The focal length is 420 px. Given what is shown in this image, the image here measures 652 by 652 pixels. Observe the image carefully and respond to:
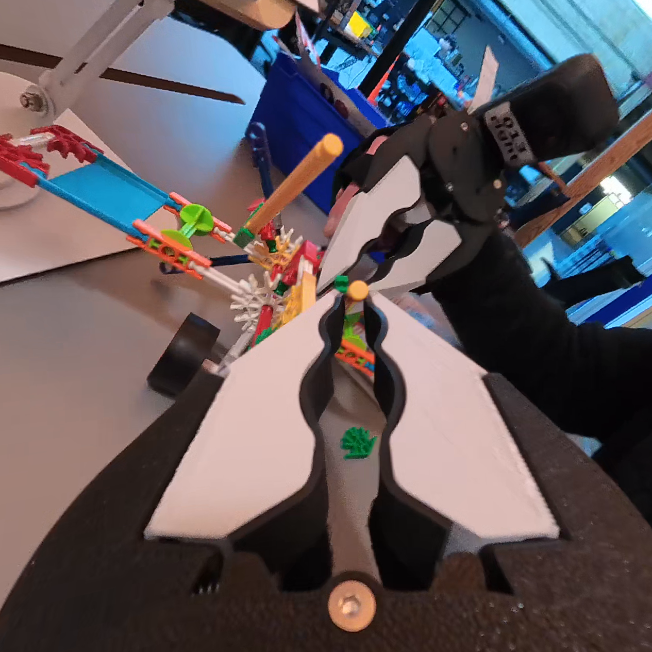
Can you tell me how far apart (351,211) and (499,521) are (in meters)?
0.200

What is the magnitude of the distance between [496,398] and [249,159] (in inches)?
19.08

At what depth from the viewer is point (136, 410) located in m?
0.227

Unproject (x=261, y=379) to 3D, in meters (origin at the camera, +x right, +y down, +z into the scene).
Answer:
(-0.014, 0.012, 0.095)

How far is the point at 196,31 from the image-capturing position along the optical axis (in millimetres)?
673

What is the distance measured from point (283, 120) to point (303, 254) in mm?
365

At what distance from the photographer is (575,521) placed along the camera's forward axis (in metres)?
0.060

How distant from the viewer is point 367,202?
23.9 centimetres

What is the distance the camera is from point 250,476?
0.238 ft

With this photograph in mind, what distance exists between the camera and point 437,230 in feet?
0.850

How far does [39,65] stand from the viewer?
373 mm

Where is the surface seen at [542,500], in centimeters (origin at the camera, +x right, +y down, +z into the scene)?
(3.6, 2.8, 6.4)

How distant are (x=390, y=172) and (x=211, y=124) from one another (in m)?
0.334

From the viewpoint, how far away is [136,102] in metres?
0.428

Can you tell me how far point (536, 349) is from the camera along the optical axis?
421 millimetres

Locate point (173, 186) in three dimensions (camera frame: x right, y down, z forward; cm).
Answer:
(-12.7, -12.0, 37.7)
